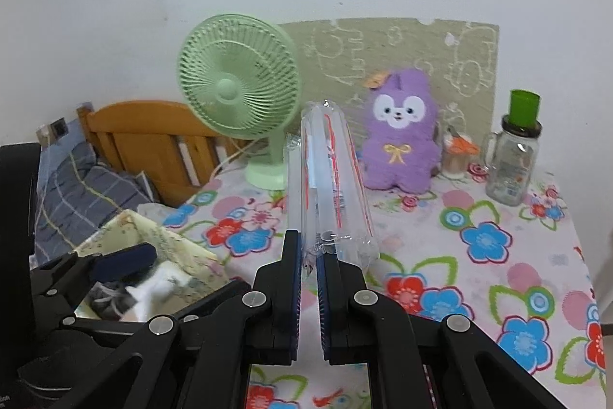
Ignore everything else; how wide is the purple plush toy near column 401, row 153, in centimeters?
12.0 cm

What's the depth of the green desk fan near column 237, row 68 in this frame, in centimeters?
40.9 cm

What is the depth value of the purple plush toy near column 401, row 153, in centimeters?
47.5 cm

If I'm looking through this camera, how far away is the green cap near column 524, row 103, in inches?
13.6 in

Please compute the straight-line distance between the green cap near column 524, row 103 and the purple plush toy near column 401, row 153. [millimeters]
222 mm

